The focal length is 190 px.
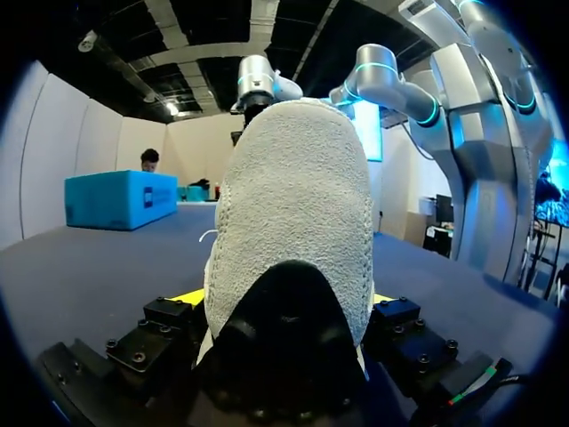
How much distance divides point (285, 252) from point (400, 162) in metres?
3.25

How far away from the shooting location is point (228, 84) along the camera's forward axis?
3487mm

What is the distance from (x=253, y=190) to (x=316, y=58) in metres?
4.07

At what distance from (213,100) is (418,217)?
16.664 feet

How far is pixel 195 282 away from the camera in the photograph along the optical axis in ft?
0.58

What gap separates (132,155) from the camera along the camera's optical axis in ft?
6.06

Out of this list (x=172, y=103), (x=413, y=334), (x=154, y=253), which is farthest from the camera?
(x=172, y=103)

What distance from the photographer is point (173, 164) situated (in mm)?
2301

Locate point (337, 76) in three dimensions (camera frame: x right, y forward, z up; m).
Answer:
(1.161, 3.067, 3.012)

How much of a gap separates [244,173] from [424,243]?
277.9 cm

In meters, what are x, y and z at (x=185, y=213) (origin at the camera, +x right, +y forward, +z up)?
(-0.372, 0.650, 0.019)

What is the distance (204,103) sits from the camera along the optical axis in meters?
3.88

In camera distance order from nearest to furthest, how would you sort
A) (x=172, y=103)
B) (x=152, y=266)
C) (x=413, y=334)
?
(x=413, y=334) < (x=152, y=266) < (x=172, y=103)

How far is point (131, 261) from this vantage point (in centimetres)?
19.4

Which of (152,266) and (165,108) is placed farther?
(165,108)

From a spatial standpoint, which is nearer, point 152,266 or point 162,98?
point 152,266

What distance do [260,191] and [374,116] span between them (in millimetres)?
1863

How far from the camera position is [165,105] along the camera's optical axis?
3.58 metres

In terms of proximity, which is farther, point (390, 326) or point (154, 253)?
point (154, 253)

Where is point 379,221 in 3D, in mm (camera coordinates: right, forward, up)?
(1293, 2300, -41)

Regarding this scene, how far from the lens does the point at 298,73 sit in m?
3.21

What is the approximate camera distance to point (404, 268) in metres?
0.23

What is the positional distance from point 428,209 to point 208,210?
287.6 centimetres
